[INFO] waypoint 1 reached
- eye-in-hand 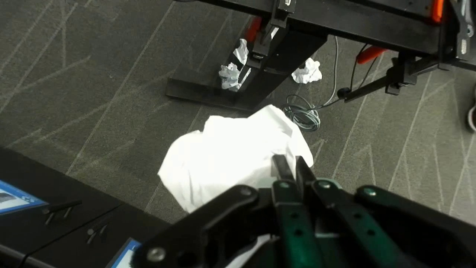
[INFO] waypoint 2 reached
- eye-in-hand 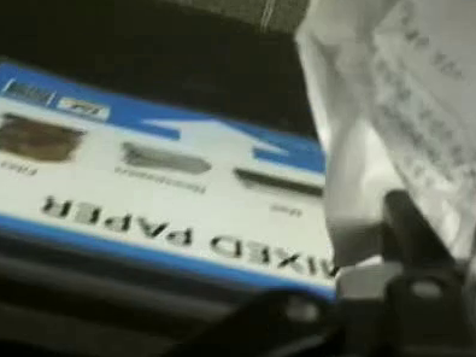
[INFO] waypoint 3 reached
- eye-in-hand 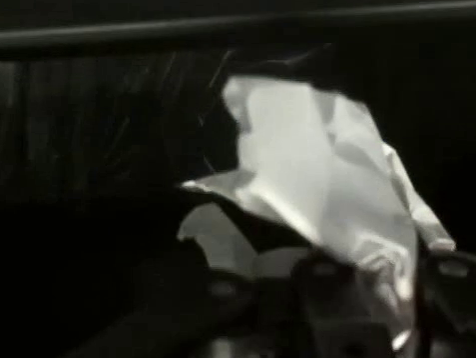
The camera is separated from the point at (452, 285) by 12.0 centimeters.
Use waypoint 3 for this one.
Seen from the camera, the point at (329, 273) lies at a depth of 12.0 centimeters.
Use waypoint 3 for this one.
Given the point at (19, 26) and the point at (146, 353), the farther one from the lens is the point at (19, 26).
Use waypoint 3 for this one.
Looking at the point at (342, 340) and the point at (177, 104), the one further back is the point at (177, 104).
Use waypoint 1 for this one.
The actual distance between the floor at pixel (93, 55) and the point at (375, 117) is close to 125.5 centimeters.
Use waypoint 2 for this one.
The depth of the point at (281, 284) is 38.3 centimeters.
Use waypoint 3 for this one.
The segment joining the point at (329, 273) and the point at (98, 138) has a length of 46.4 centimeters.
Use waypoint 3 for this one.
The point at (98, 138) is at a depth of 56.5 centimeters.
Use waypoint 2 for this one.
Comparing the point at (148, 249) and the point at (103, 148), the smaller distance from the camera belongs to the point at (148, 249).
